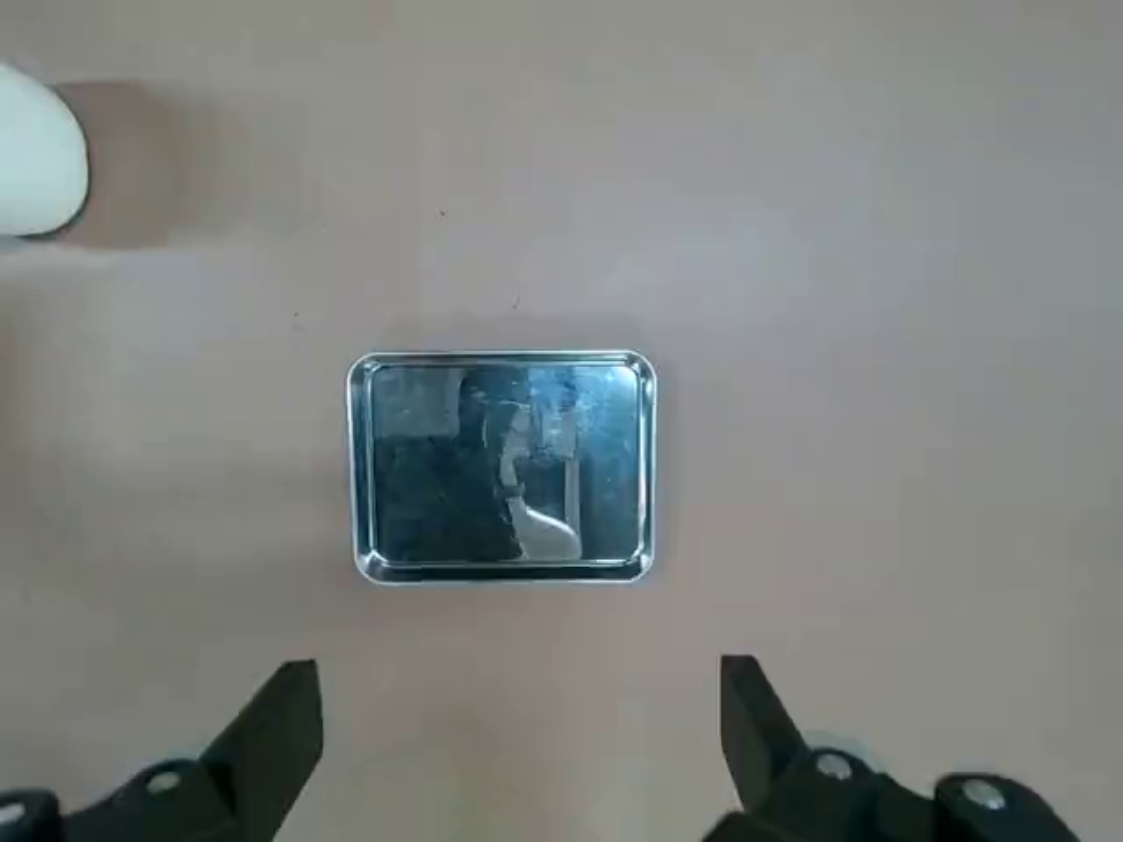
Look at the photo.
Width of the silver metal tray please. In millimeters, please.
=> 269
